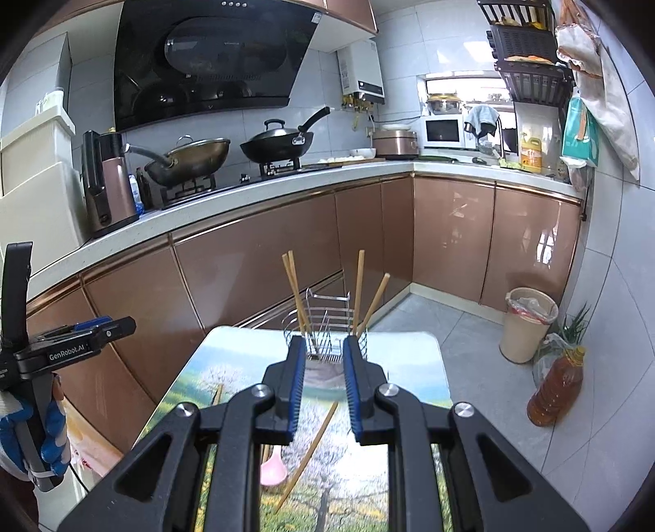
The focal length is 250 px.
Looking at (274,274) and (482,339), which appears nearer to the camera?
(274,274)

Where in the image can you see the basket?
(328, 332)

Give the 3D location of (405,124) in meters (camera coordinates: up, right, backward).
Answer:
(1.112, 0.599, -1.531)

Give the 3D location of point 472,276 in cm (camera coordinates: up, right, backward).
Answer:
(-0.5, 76.8, -114.4)

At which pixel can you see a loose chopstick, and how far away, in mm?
[311, 450], 330 mm

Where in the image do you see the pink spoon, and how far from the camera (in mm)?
(272, 471), 288 mm

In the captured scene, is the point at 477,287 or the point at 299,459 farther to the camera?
the point at 477,287

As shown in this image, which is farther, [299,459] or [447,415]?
[299,459]

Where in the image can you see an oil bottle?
(557,385)

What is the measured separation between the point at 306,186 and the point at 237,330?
0.470 m

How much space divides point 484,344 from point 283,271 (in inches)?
39.29

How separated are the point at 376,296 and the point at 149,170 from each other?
779 millimetres

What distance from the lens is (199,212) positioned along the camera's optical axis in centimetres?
54.1

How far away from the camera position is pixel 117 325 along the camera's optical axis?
169mm

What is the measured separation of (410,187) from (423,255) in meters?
0.392

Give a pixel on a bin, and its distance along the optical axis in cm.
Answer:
(528,323), 75.0 cm

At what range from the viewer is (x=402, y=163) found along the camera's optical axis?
1.072m

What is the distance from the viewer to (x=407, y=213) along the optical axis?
121.5 centimetres

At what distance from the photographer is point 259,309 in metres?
0.755

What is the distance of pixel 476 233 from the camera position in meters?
1.041

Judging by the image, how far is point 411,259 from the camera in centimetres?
136.9

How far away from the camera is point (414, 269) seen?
1.420 m
